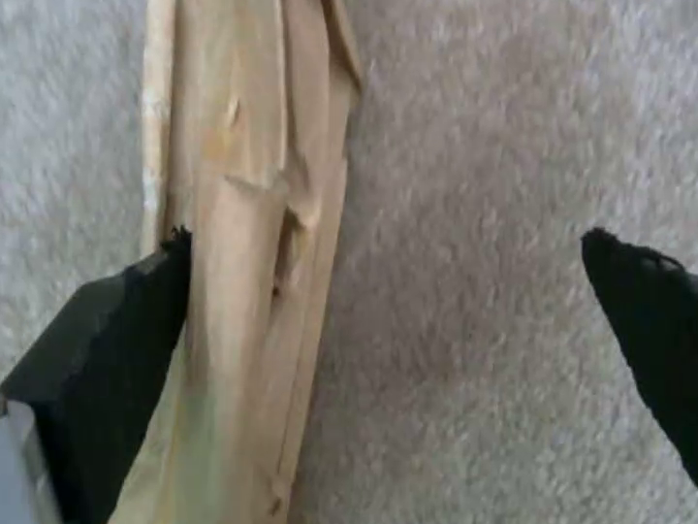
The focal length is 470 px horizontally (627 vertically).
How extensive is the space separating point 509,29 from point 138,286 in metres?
0.14

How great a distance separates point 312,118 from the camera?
0.12m

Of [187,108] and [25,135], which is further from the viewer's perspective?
[25,135]

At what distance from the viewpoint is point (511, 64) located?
0.551 feet

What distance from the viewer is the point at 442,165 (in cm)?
16.6

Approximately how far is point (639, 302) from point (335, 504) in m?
0.11

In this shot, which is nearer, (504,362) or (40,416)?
(40,416)

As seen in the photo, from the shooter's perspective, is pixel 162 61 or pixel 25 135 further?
pixel 25 135

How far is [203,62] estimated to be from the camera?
0.376ft

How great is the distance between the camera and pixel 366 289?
165mm

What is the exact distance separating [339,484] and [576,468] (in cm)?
8.2

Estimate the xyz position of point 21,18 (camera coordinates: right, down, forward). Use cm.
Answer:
(-11.2, -6.2, 16.2)

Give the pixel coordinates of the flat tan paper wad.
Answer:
(250,289)

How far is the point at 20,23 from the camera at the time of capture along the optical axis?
0.16 metres

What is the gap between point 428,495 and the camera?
162mm

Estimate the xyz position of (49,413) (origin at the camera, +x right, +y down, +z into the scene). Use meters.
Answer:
(-0.045, 0.017, 0.072)

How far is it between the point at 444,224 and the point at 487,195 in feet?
0.06

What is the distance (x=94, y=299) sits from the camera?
91 mm
